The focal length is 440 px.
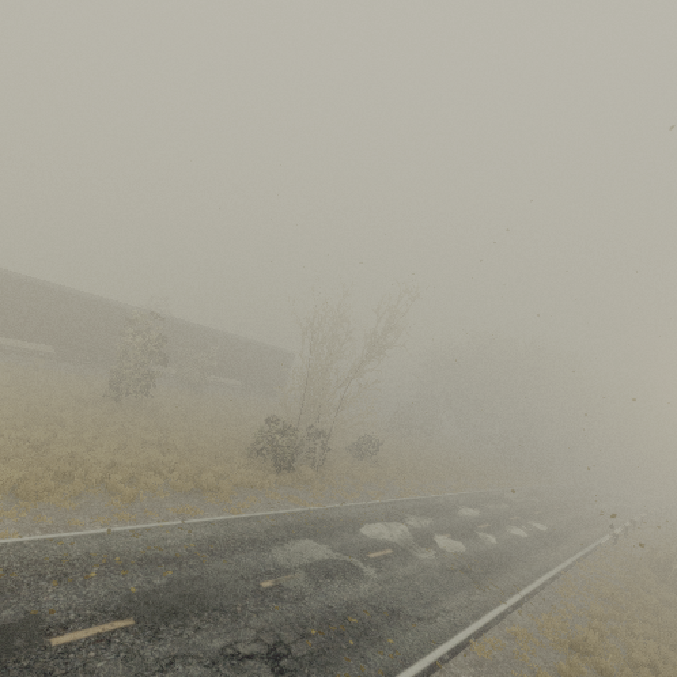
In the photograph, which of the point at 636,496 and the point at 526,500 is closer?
the point at 526,500

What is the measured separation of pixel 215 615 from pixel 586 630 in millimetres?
12025

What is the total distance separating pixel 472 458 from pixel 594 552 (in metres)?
20.8

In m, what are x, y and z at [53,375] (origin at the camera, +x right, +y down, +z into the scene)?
(-17.53, 2.36, 25.30)

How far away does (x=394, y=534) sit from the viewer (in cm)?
1799

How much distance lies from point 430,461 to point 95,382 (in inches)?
1069

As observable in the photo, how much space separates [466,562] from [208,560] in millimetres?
10995

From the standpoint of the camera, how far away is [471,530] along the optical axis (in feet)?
72.0

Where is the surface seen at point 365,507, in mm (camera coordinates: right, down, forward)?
(1143, 7914, 20396)

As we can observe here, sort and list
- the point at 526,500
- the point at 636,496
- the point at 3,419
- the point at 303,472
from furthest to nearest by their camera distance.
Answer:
the point at 636,496
the point at 526,500
the point at 303,472
the point at 3,419

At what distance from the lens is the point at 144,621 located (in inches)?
335

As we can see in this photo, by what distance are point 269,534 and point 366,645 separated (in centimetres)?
489

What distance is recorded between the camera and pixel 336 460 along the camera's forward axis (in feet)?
88.3

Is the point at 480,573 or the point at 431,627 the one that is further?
the point at 480,573

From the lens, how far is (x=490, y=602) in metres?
15.1

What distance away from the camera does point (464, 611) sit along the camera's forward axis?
1384cm

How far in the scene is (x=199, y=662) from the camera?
8034 millimetres

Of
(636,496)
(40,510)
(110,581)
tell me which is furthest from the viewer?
(636,496)

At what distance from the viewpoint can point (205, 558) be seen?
38.0ft

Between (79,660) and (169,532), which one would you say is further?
(169,532)
